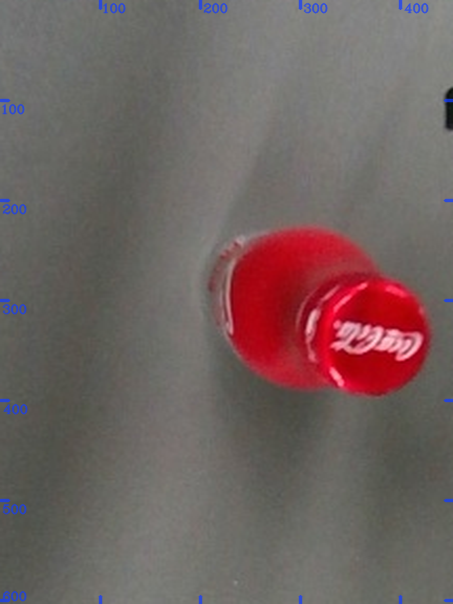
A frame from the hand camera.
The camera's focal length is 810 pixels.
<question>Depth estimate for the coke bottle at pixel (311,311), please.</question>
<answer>The coke bottle at pixel (311,311) has a depth from the camera of 0.181 m.</answer>
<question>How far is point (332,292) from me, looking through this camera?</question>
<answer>Along the camera's viewing axis, point (332,292) is 0.179 m out.</answer>
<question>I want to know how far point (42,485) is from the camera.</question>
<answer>As far as I can tell, point (42,485) is 0.355 m from the camera.</answer>
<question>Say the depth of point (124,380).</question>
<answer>The camera depth at point (124,380) is 0.356 m.</answer>
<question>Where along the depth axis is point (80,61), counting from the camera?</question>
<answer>Point (80,61) appears at a camera distance of 0.348 m.</answer>
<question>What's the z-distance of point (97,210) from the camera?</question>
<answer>Point (97,210) is at a depth of 0.352 m.</answer>
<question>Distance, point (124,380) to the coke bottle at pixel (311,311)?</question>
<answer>The 3D distance between point (124,380) and the coke bottle at pixel (311,311) comes to 0.189 m.</answer>
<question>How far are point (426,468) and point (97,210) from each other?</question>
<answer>In the real scene, point (426,468) and point (97,210) are separated by 0.188 m, point to point.</answer>
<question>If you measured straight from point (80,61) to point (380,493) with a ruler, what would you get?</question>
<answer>A string stretched from point (80,61) to point (380,493) would measure 0.233 m.</answer>
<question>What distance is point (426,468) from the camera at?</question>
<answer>The distance between the lens and point (426,468) is 0.371 m.</answer>
